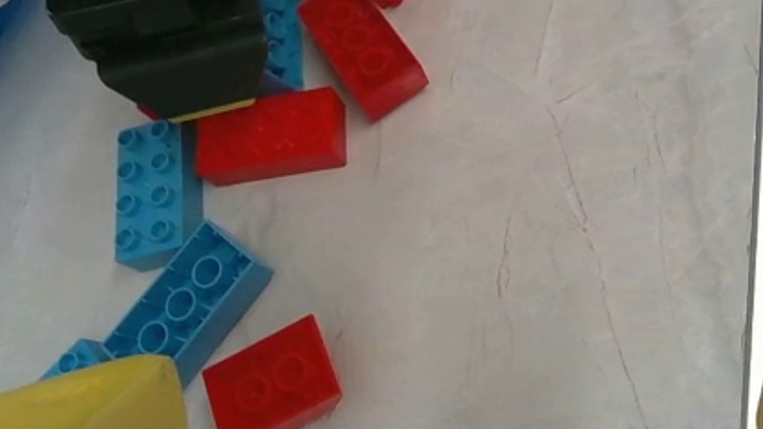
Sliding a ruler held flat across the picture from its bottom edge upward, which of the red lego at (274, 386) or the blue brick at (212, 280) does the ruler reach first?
the red lego

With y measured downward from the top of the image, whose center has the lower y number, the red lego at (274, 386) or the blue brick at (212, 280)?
the blue brick

